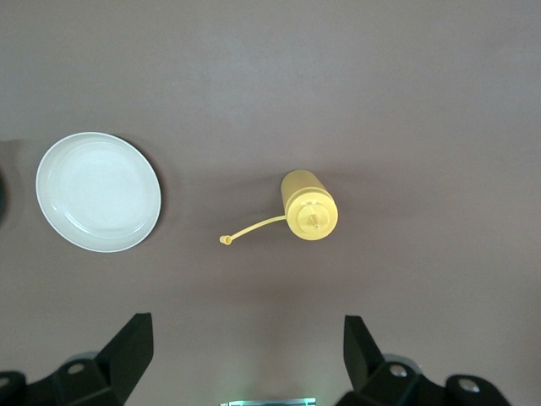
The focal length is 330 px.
- What's the remaining forward stroke to the yellow squeeze bottle @ x=309, y=205?
- Ignoring sideways offset, the yellow squeeze bottle @ x=309, y=205 is ahead of the fingertips along the gripper's axis by 22.3 cm.
- vertical offset of the yellow squeeze bottle @ x=309, y=205 from the tool axis in the gripper's own frame?
- From the hand camera's perspective, the yellow squeeze bottle @ x=309, y=205 is offset from the gripper centerline by 3.2 cm up.
- how far is the yellow squeeze bottle @ x=309, y=205 off the gripper centerline, left or right?
- The side offset from the fingertips to the yellow squeeze bottle @ x=309, y=205 works out to 5.6 cm to the right.
